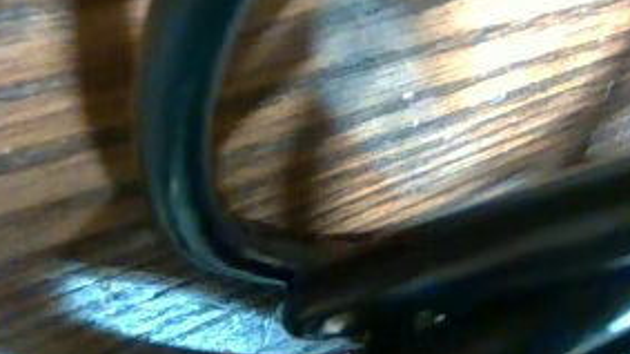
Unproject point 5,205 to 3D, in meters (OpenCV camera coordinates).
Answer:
(-0.031, 0.003, 0.081)

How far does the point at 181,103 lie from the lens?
7.5 cm

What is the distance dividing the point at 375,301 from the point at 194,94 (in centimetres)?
3.4

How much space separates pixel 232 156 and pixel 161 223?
11 mm

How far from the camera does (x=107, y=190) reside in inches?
3.29

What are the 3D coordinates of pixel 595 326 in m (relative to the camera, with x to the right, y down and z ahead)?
(0.031, 0.017, 0.079)

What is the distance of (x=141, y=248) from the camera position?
3.55 inches

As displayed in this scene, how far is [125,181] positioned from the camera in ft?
0.27

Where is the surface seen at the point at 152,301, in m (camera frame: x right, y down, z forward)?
(-0.019, 0.015, 0.096)

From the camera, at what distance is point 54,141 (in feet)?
0.25

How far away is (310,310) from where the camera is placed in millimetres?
94

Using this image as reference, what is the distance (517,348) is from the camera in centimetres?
8.1

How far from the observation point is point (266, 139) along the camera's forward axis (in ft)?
0.28

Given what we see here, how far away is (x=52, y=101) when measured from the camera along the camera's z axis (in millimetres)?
74
